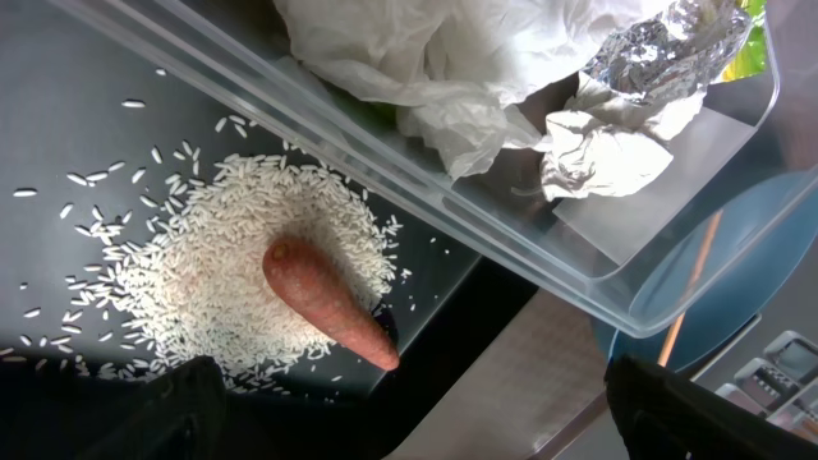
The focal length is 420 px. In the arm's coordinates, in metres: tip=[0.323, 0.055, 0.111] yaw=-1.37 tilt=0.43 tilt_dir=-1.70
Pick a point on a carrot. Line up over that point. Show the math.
Carrot: pixel (304, 281)
Going straight down, the gripper lands at: (305, 169)
Offset right in the image ≈ -0.011 m
Offset up in the image ≈ -0.039 m
Image right, in the arm's axes = (cos(yaw), sin(yaw)) = (cos(-1.37), sin(-1.37)) = (0.199, -0.980)
Image up, in the arm's axes = (-sin(yaw), cos(yaw)) = (0.980, 0.199)
Move = offset right × image right + offset up × image up = -0.011 × (0.199, -0.980) + (-0.039) × (0.980, 0.199) = (-0.040, 0.003) m
Goal = tip + move = (0.323, 0.055) + (-0.040, 0.003) = (0.283, 0.058) m
Distance to move = √((-0.040)² + 0.003²) = 0.040 m
Lined up already (within 0.02 m)? 0.040 ≥ 0.02, so no
